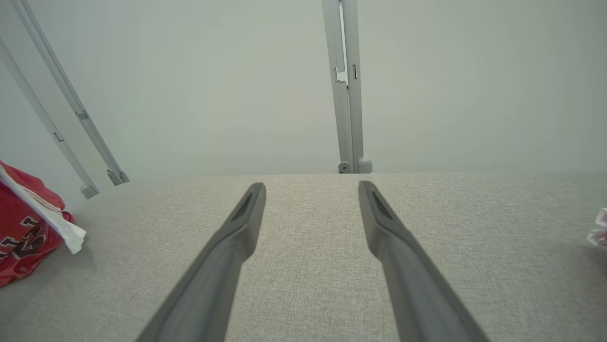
> Depth-wise, the spot at (427, 179) or the spot at (230, 86): which comes first?
The spot at (427, 179)
> Guess how far the spot at (131, 184) is from the lens. Report lengths in centimetres. No need to be exact.
53 centimeters
> What's the camera depth reading for the spot at (535, 19), in centimetres? No need to be exact.
44 centimeters
> Under 50 centimeters from the camera, the spot at (52, 69)? (Y/N)
N
> Can you tell how far the spot at (524, 217) is from the camera, in centimetres? No need to be exact.
25 centimeters
